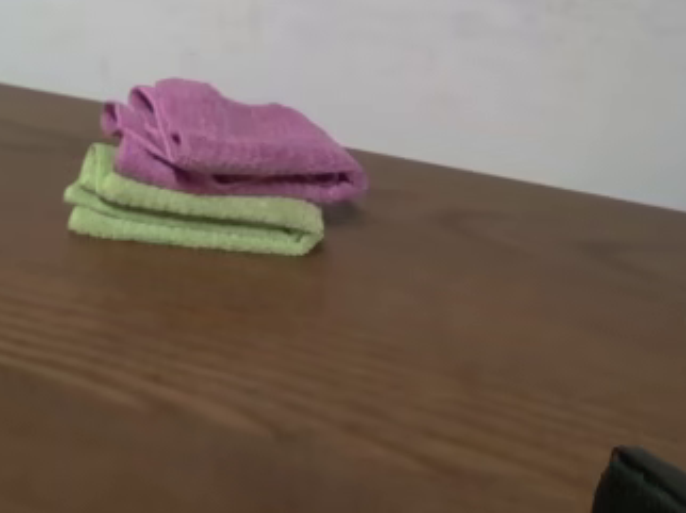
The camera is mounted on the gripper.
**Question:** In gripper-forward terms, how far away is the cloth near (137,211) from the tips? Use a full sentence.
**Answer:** For the fingertips to be even with the cloth near (137,211), the arm must advance 32.8 centimetres.

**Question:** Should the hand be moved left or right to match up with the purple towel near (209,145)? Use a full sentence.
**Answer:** To reach the purple towel near (209,145), the hand has to go left.

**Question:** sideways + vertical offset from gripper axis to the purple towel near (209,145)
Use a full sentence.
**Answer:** The alignment correction needed for the purple towel near (209,145) in the tool frame is 4.0 centimetres to the left and 6.6 centimetres down.

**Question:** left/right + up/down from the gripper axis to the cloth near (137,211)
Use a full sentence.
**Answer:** To center the cloth near (137,211) on the tool axis, the gripper moves 8.7 centimetres to the left and 10.8 centimetres down.

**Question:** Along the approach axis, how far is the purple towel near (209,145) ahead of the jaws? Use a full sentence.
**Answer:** Only counting the approach direction, the purple towel near (209,145) is forward of the fingertip plane by 33.2 centimetres.

